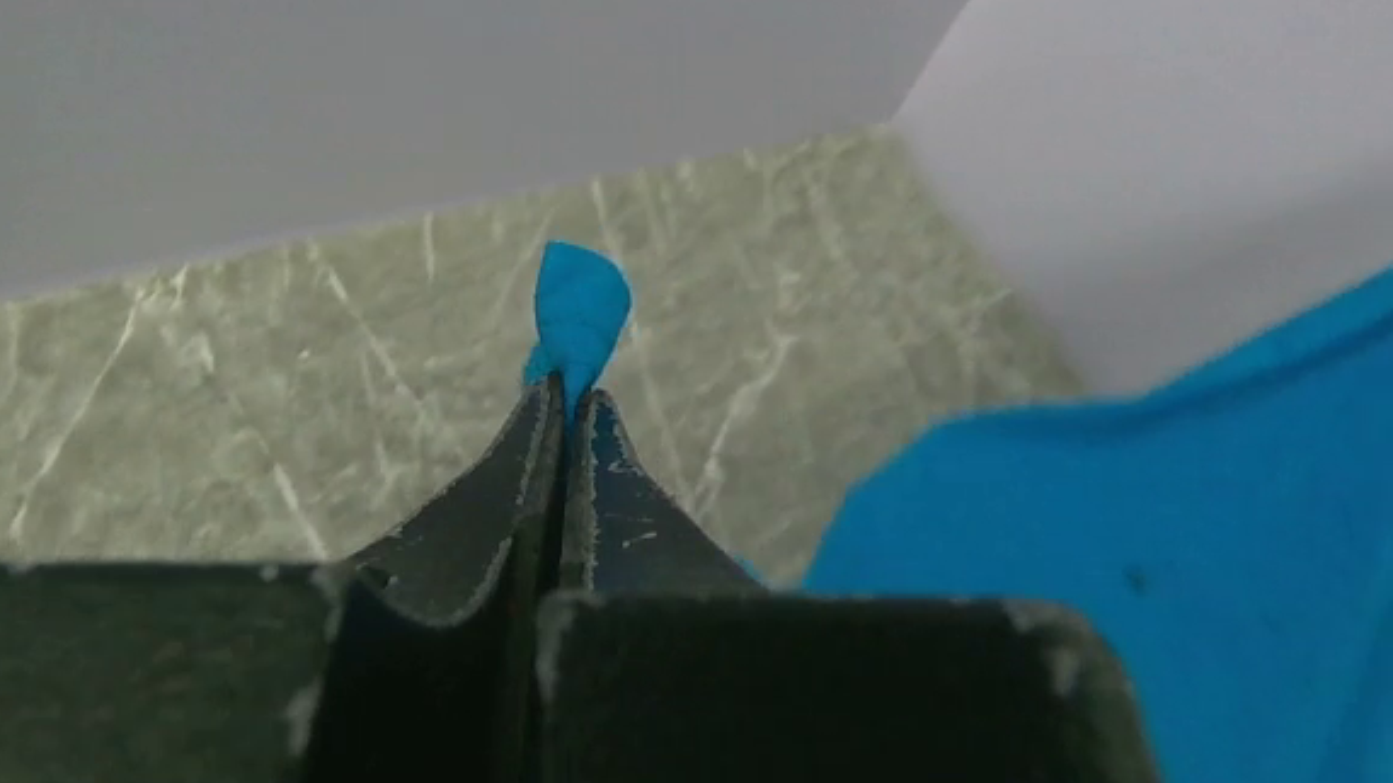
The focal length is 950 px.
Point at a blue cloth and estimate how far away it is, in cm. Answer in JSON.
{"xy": [582, 301], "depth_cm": 14.8}
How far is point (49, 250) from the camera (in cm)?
59.2
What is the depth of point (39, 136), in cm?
52.3
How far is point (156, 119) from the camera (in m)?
0.55
